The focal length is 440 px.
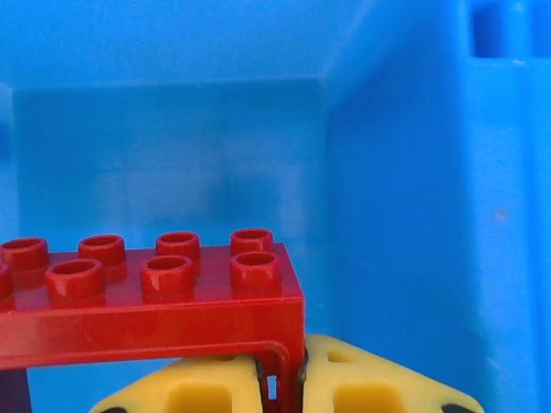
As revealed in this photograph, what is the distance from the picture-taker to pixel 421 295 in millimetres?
100

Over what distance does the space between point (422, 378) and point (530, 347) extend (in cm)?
2.1

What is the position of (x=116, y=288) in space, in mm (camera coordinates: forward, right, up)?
(78, -29, -15)

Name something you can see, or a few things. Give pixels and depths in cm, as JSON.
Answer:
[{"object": "red open-frame lego", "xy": [119, 294], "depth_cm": 7.5}]

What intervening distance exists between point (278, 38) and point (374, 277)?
0.266 feet

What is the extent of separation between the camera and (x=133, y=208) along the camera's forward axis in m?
0.173

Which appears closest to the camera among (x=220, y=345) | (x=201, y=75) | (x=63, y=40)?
(x=220, y=345)

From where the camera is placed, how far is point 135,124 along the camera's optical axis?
0.172m

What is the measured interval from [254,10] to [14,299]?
0.299ft

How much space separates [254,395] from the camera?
66mm

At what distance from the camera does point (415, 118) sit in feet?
0.312

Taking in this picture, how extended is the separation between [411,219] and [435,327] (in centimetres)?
2.5

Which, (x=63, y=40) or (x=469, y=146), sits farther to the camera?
(x=63, y=40)

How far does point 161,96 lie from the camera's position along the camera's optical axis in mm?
171

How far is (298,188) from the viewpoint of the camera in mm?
178

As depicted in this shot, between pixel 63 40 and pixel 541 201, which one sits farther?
pixel 63 40

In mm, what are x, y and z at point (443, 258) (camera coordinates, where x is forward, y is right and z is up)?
(88, 34, -11)

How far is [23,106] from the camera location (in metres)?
0.169
